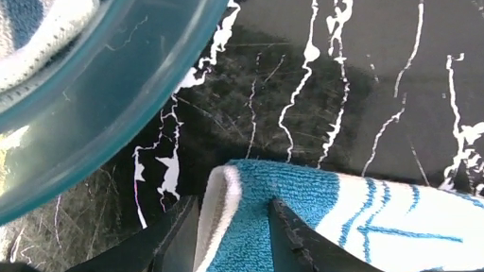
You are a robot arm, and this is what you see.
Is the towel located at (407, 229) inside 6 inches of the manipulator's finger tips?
Yep
